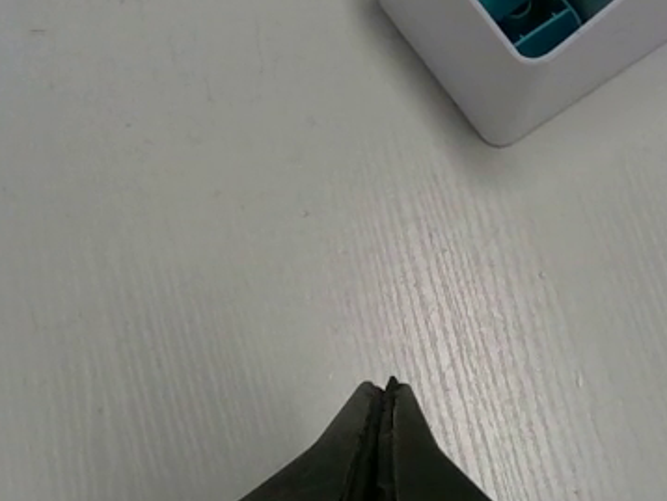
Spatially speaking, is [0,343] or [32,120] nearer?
[0,343]

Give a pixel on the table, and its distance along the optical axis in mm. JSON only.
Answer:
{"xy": [97, 142], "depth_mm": 318}

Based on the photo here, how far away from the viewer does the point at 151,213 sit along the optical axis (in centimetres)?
30.8

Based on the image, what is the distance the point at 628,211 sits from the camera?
11.83 inches

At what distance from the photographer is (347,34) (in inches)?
12.92

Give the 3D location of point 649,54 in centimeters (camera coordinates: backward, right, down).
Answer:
(-32.0, 14.1, -8.8)

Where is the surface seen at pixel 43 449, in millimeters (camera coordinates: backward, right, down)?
(-283, -109, 76)

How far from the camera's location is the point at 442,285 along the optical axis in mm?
295

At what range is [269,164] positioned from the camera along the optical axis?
31.2 centimetres

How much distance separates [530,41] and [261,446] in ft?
0.600

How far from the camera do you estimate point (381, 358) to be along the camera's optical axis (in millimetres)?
287

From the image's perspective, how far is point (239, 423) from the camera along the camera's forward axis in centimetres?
28.3

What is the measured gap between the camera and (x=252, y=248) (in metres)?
0.302

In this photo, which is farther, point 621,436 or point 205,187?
point 205,187

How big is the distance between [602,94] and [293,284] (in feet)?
0.519

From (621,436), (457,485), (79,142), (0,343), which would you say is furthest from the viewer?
(79,142)

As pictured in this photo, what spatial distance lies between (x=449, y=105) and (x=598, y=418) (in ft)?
0.477

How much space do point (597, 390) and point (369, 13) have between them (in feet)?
0.620
